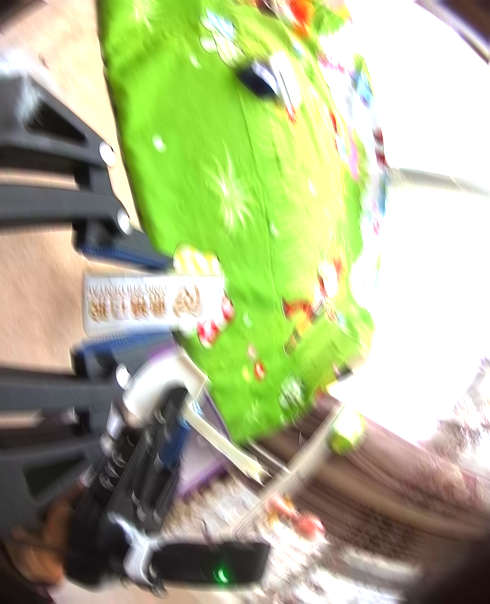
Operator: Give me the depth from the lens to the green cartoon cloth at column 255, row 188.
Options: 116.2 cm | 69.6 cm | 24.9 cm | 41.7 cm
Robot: 24.9 cm
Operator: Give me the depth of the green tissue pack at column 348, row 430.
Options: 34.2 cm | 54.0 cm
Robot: 54.0 cm
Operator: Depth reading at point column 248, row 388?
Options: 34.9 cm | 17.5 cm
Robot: 34.9 cm
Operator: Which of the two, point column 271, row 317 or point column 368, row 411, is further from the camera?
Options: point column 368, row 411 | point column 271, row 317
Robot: point column 368, row 411
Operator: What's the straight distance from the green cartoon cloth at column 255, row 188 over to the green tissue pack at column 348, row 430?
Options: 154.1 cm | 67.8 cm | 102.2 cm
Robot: 67.8 cm
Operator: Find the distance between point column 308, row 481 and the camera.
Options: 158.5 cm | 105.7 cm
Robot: 105.7 cm
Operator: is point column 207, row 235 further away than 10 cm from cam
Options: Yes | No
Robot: Yes
